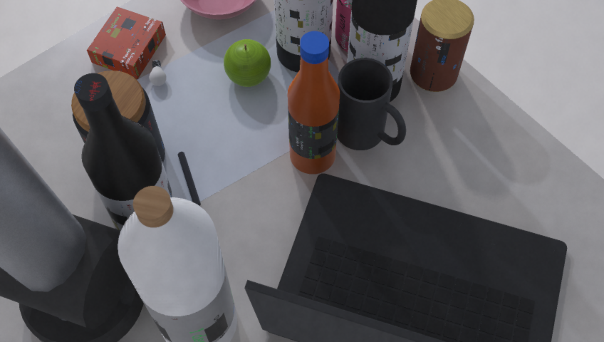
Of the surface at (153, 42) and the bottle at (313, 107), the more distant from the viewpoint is the surface at (153, 42).
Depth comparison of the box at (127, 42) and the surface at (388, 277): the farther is the box at (127, 42).
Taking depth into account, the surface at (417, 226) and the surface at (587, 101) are 119.5 cm apart.
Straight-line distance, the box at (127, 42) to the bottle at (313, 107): 33.6 cm.
